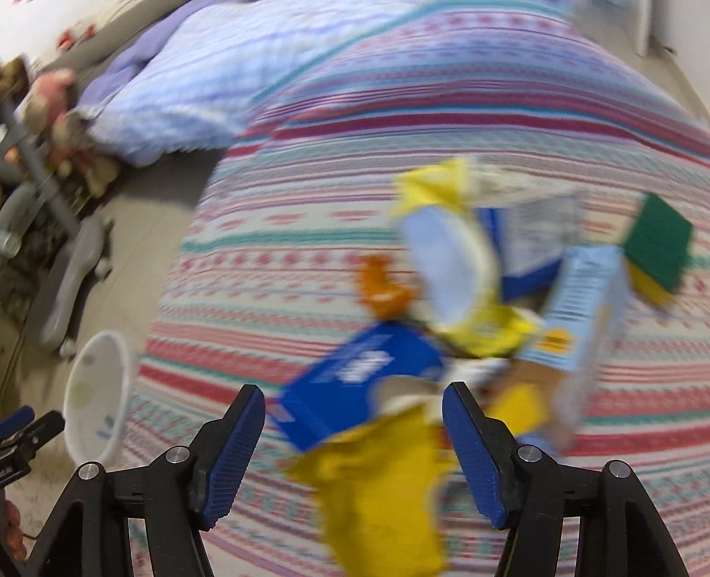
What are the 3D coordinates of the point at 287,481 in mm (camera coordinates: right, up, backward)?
(-45, -134, -177)

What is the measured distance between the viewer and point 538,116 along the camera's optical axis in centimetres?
21.3

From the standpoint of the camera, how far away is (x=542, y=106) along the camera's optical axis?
0.691ft

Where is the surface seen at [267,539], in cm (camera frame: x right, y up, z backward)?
(-6.2, -18.3, -15.8)

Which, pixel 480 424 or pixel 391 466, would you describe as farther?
pixel 391 466

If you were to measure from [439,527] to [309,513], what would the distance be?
89mm

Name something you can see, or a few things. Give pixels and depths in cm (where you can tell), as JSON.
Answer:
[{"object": "yellow plastic bag", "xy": [382, 484], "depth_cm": 15.8}, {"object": "pale blue carton", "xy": [573, 306]}, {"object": "green-and-yellow sponge", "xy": [657, 244]}, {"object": "flattened blue cardboard box", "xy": [355, 369]}]

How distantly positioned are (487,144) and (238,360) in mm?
292

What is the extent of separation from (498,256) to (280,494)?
211 millimetres

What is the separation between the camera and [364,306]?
213mm

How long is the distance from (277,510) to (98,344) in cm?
45.0

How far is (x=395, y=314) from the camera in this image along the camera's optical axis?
0.620 ft

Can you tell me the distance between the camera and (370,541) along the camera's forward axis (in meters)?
0.14

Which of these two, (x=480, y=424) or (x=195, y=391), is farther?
(x=195, y=391)

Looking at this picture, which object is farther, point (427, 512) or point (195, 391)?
point (195, 391)

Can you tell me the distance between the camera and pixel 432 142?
242 millimetres

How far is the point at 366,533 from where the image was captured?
0.14 meters

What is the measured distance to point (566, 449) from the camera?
0.430ft
